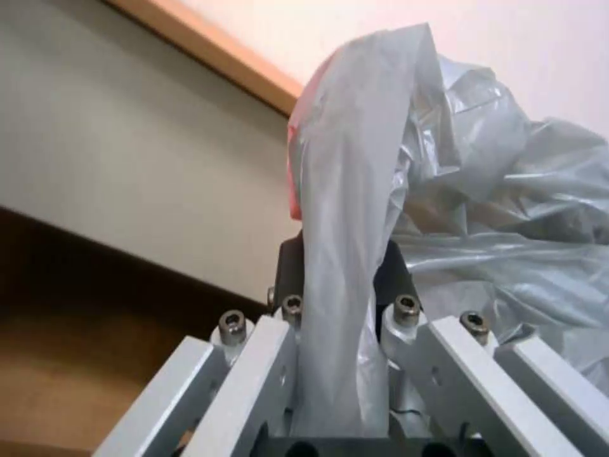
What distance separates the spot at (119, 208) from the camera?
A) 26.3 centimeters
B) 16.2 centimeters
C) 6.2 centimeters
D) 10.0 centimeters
A) 26.3 centimeters
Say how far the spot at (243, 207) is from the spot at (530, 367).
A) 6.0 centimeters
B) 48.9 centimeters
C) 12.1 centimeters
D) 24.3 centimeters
D) 24.3 centimeters
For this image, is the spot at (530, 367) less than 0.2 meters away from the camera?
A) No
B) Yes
B) Yes
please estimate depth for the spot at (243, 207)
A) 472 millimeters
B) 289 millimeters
B) 289 millimeters
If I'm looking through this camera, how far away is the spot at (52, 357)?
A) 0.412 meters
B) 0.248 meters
A) 0.412 meters
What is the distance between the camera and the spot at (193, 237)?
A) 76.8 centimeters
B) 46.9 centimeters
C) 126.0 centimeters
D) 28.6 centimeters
D) 28.6 centimeters
